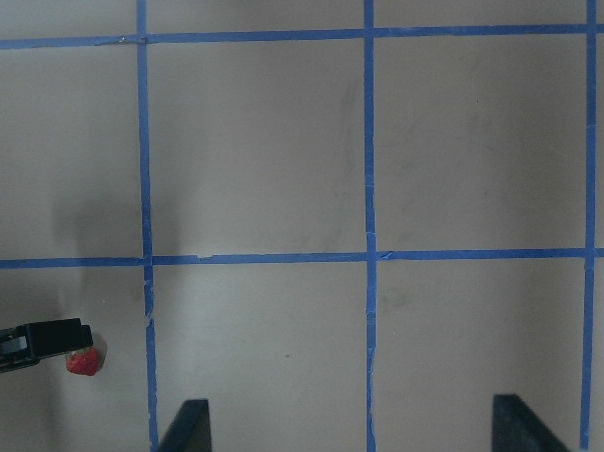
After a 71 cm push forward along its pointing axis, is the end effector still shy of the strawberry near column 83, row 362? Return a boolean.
false
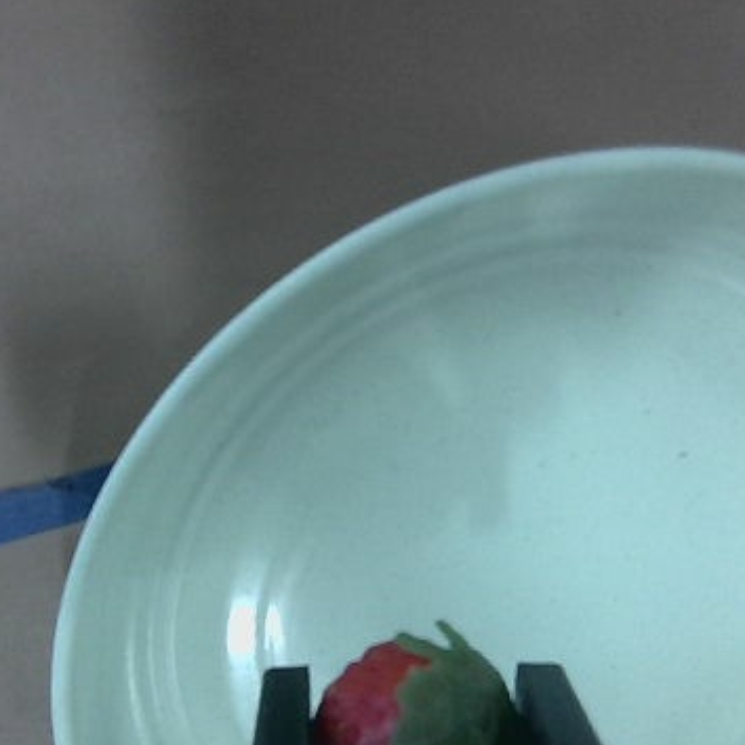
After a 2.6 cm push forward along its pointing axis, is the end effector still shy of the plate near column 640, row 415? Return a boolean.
true
